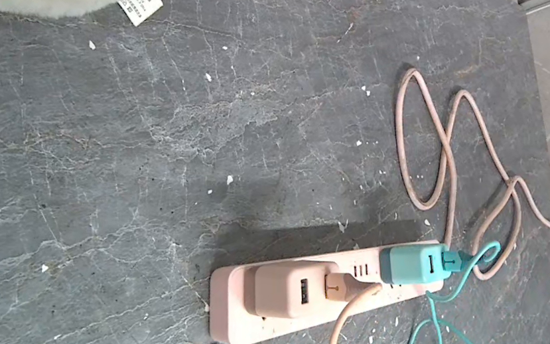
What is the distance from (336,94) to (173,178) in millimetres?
164

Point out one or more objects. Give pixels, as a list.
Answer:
- pink power strip (270,326)

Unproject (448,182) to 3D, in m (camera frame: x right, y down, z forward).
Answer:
(0.201, 0.012, 0.488)

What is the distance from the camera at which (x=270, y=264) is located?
29.5cm

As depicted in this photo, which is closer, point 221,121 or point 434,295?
point 221,121

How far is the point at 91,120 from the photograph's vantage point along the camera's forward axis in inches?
11.17

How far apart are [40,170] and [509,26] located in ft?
2.220

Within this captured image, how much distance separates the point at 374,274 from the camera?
0.361 metres

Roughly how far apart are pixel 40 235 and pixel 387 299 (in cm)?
24.3

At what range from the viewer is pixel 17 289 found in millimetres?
258

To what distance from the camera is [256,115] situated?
0.348 meters

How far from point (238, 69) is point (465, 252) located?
328mm

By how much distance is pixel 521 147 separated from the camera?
62.7 cm

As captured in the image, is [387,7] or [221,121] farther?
[387,7]

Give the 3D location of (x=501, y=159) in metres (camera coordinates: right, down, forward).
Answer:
(0.319, -0.015, 0.579)

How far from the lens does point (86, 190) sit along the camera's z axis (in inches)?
10.97

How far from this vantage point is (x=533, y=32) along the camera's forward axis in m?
0.753

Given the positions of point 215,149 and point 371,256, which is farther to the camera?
point 371,256
